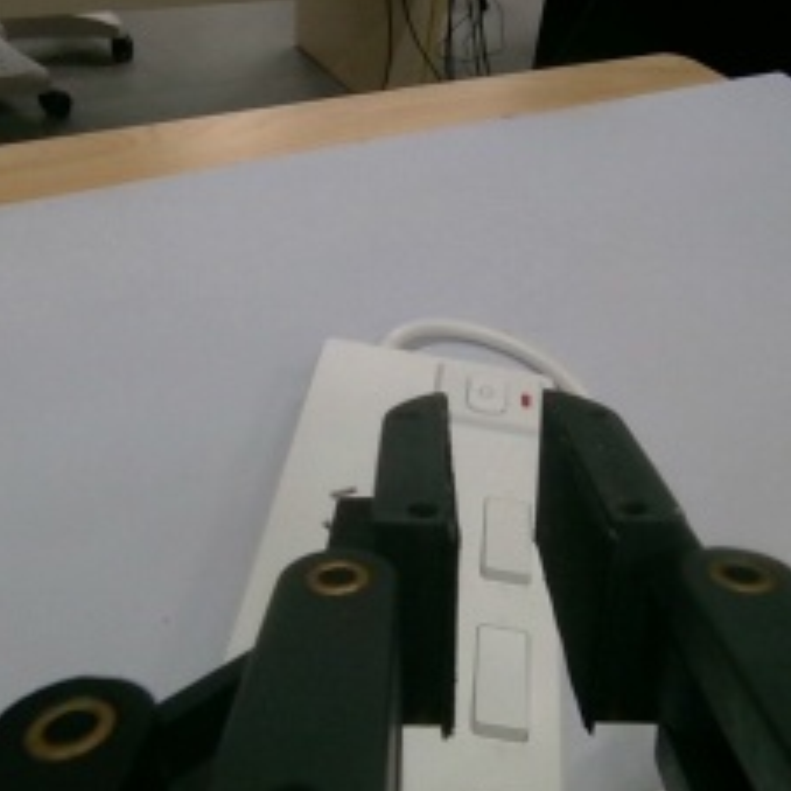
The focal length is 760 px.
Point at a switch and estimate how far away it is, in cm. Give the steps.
Pixel: (502, 656)
Edges: (500, 628), (500, 736)
Span in pixels = 736 - 628 = 108 px
Physical span ≈ 2.8 cm
Depth = focal length × physical span / span in pixels = 760 × 2.8 / 108 = 19.7 cm
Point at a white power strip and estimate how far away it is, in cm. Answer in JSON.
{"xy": [481, 775], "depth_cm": 17.2}
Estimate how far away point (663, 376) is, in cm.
32.1
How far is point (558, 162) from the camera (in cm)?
45.4
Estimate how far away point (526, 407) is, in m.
0.26
